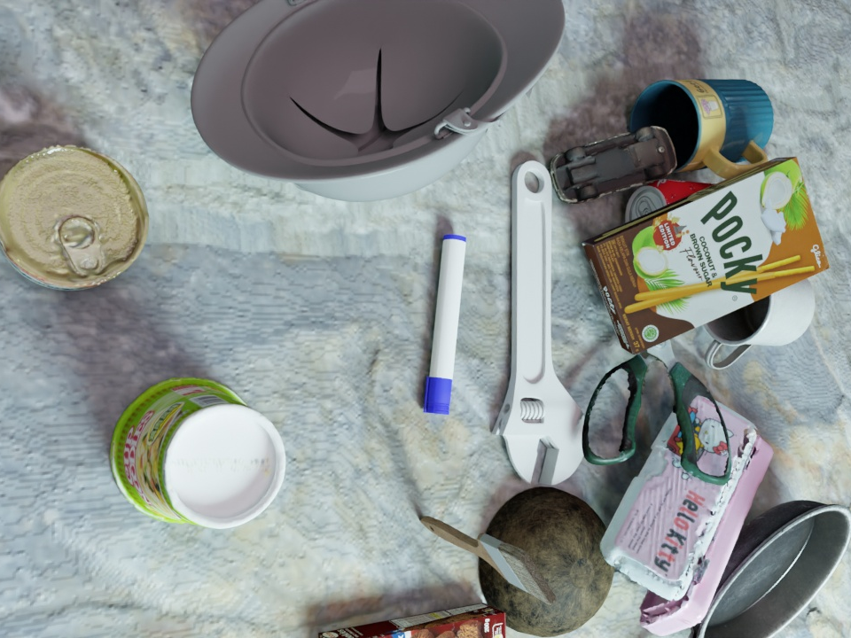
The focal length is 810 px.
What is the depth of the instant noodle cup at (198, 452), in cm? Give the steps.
Edge pixels: (109, 452), (285, 452)
True size ≈ 10.9 cm
Size in the image = 285 - 109 = 176 px
Distance = focal length * true size / size in the image = 810 * 10.9 / 176 = 50.2 cm
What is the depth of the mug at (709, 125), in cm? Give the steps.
Edge pixels: (628, 125), (773, 125)
True size ≈ 13.3 cm
Size in the image = 773 - 628 = 145 px
Distance = focal length * true size / size in the image = 810 * 13.3 / 145 = 74.3 cm
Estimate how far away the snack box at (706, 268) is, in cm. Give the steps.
Edge pixels: (604, 302), (812, 208)
True size ≈ 19.4 cm
Size in the image = sqrt((812 - 604)^2 + (302 - 208)^2) = 228 px
Distance = focal length * true size / size in the image = 810 * 19.4 / 228 = 68.9 cm
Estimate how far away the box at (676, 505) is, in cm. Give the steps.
Edge pixels: (738, 413), (639, 624)
True size ≈ 20.2 cm
Size in the image = sqrt((738 - 639)^2 + (624 - 413)^2) = 233 px
Distance = focal length * true size / size in the image = 810 * 20.2 / 233 = 70.2 cm
